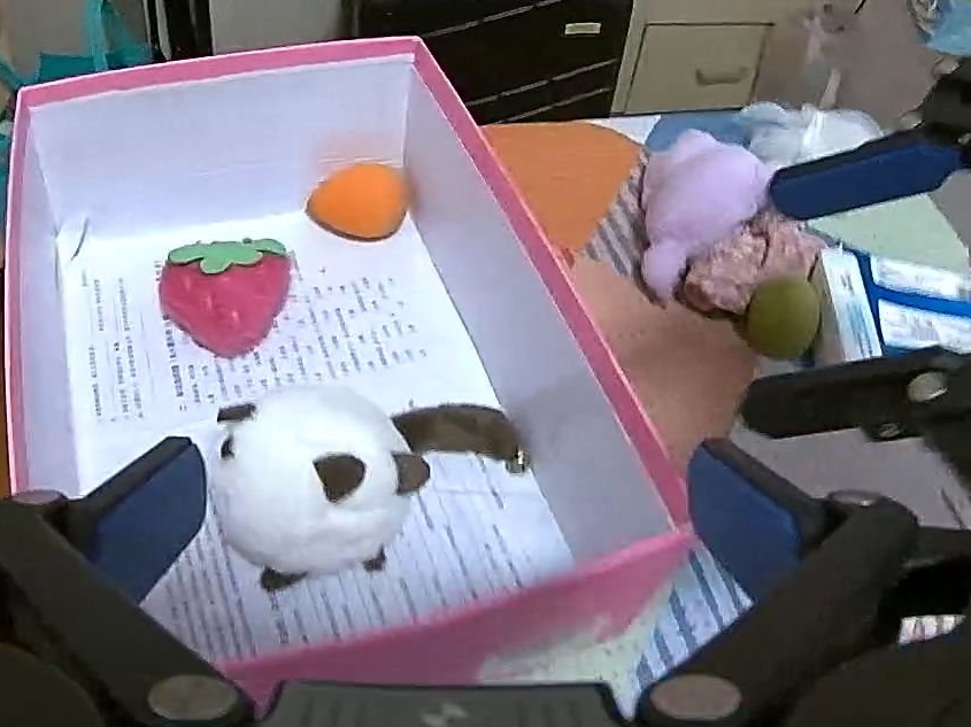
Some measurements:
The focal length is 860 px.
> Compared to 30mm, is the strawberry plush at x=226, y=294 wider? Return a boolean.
True
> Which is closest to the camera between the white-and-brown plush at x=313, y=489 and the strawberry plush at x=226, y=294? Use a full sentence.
For the white-and-brown plush at x=313, y=489 versus the strawberry plush at x=226, y=294, closer to the camera is the white-and-brown plush.
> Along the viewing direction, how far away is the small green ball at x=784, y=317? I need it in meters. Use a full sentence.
In camera coordinates, the small green ball at x=784, y=317 has a depth of 0.419m.
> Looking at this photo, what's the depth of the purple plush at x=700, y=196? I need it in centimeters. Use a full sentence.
The range from the camera to the purple plush at x=700, y=196 is 44.4cm.
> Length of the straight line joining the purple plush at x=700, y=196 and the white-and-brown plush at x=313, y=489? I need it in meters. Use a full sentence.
Going straight from the purple plush at x=700, y=196 to the white-and-brown plush at x=313, y=489 covers 0.265m.
